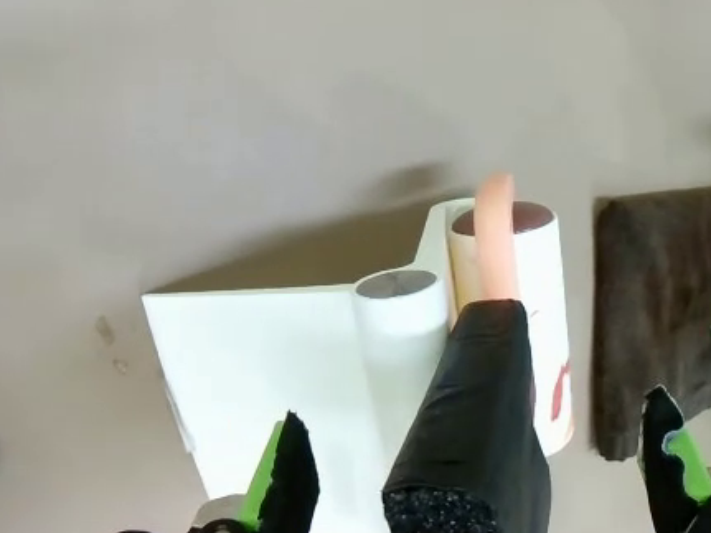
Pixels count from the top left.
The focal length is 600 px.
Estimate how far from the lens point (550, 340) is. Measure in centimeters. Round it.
22 cm
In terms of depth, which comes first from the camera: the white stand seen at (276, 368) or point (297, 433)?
point (297, 433)
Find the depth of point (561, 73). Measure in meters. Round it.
0.28 m
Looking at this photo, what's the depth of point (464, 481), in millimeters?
97 mm
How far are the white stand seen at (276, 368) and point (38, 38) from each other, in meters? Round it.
0.14 m
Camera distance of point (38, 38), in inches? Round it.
7 in
